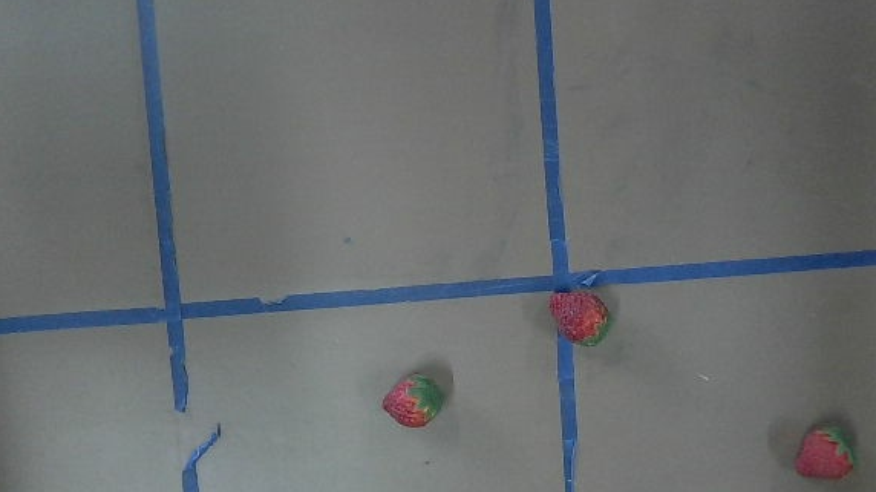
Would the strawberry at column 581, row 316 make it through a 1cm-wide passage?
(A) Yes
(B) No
B

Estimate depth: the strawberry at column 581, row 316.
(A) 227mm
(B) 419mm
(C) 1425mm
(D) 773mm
B

